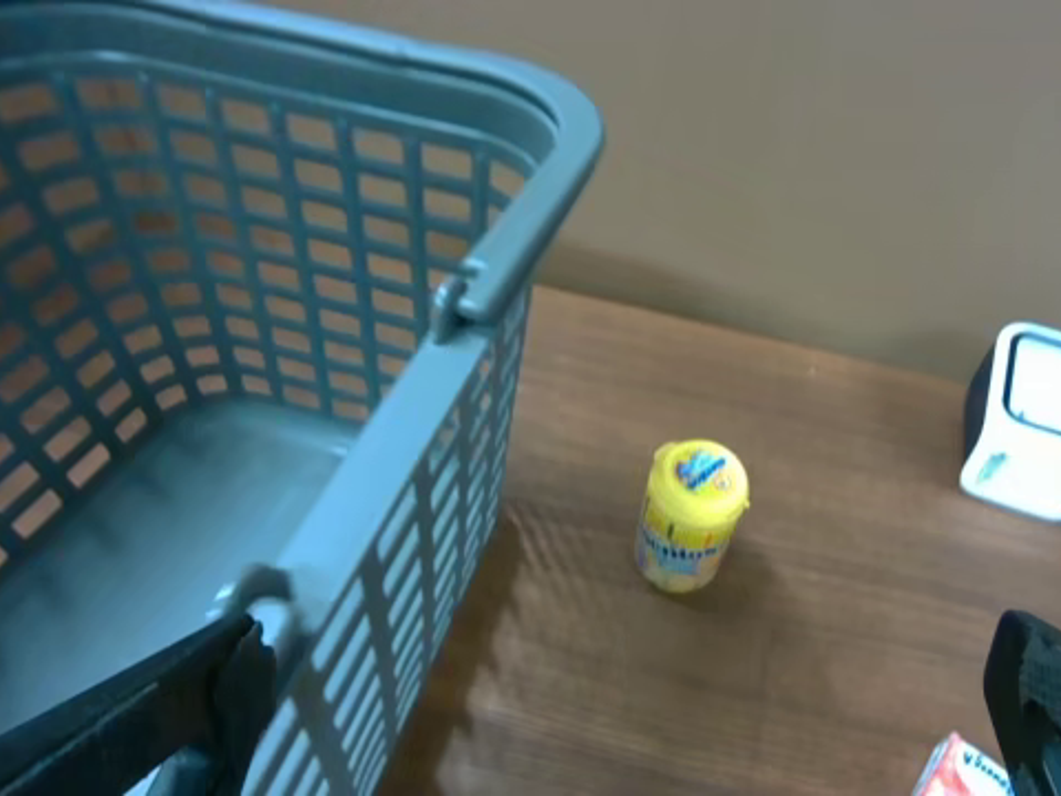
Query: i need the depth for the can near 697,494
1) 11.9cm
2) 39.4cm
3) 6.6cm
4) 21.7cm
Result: 2
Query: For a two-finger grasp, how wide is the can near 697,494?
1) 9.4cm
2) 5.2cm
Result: 2
